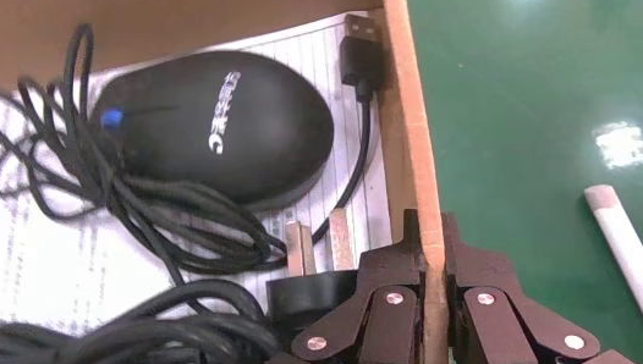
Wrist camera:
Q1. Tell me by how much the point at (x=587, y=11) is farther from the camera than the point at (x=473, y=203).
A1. I'd say 183 mm.

